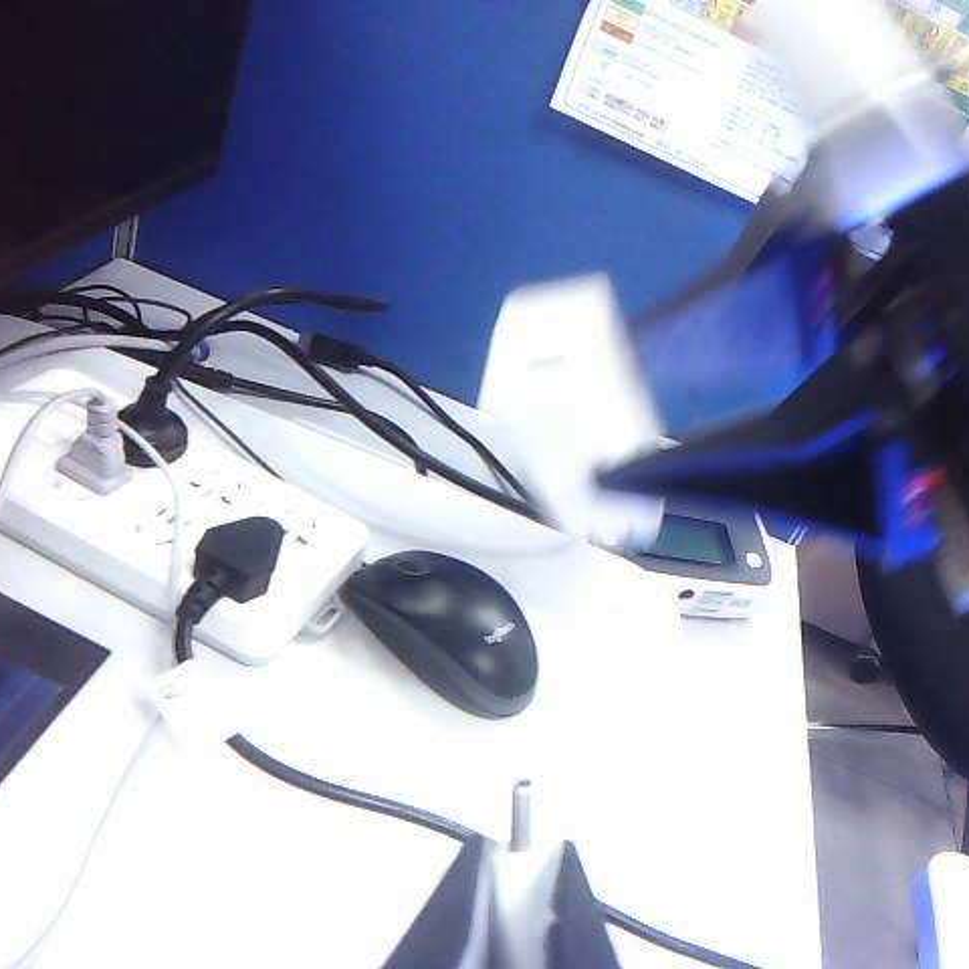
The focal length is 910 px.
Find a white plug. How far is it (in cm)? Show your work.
Pixel: (95, 465)
Edges: (85, 484), (118, 420)
Size in the image = sqrt((118 - 85)^2 + (484 - 420)^2) = 72 px
Actual size: about 3.4 cm
Distance = focal length * actual size / size in the image = 910 * 3.4 / 72 = 43.0 cm
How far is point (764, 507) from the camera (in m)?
0.246
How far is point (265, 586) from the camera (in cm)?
41.3
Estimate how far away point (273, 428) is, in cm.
54.5
